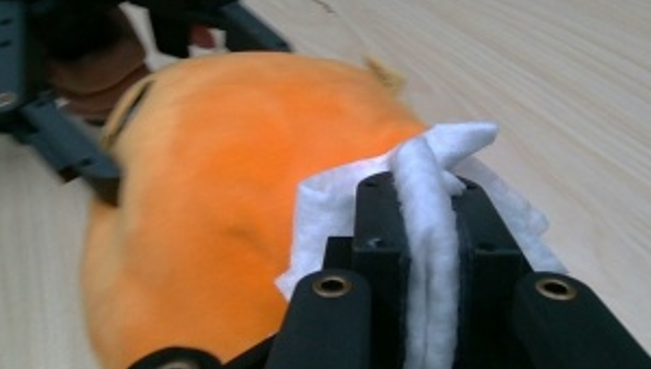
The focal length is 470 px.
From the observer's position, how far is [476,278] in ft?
0.234

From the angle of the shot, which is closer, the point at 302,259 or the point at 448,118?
the point at 302,259

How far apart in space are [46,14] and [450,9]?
0.268 m

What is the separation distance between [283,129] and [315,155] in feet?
0.064

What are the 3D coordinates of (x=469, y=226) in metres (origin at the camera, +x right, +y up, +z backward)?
(0.025, -0.007, -0.078)

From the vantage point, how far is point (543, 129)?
244 mm

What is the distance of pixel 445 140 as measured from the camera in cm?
10.4

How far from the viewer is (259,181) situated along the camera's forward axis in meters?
0.129

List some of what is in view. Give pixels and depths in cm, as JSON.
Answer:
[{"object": "folded white wet wipe", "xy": [426, 209], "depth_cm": 8.2}]

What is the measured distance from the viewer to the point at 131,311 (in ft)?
0.366

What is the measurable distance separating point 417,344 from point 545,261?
3.0cm

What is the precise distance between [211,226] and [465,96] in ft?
0.645

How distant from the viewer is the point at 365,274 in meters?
0.072

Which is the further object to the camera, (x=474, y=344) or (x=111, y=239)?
(x=111, y=239)

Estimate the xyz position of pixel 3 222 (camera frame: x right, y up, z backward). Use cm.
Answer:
(-17.3, -2.0, -27.1)

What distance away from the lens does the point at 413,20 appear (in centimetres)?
34.7

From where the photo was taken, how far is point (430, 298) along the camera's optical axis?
76 mm

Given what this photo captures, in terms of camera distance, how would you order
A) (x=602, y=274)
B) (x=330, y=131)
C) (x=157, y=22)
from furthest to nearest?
(x=157, y=22)
(x=602, y=274)
(x=330, y=131)
